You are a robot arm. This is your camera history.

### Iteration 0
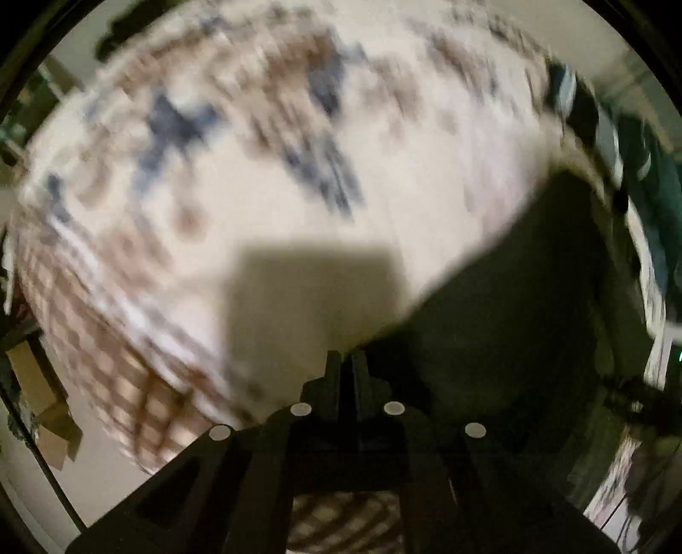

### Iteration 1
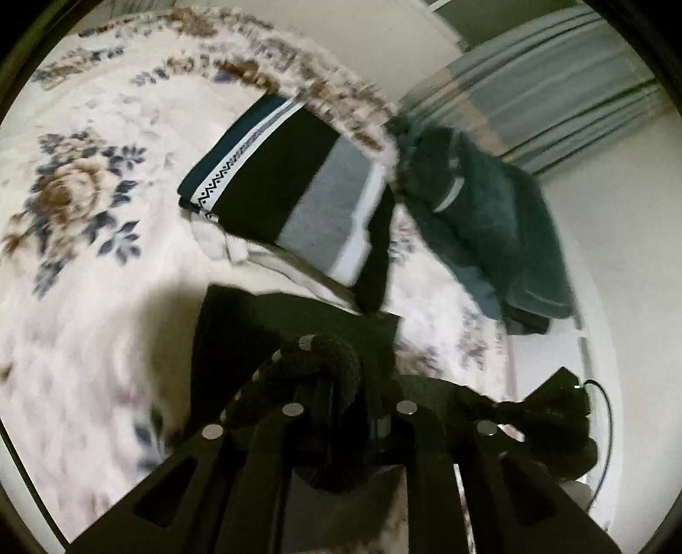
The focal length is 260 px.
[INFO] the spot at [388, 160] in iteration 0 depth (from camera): 0.203m
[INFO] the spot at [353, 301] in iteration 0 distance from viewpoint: 0.180m
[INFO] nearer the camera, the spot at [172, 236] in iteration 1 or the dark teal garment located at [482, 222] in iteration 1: The spot at [172, 236] in iteration 1
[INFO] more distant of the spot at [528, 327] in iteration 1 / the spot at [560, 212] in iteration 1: The spot at [560, 212] in iteration 1
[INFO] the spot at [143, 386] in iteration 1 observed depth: 0.160m
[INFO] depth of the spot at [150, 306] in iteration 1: 0.187m
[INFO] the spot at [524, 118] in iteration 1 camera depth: 0.882m
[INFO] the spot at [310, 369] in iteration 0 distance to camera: 0.167m
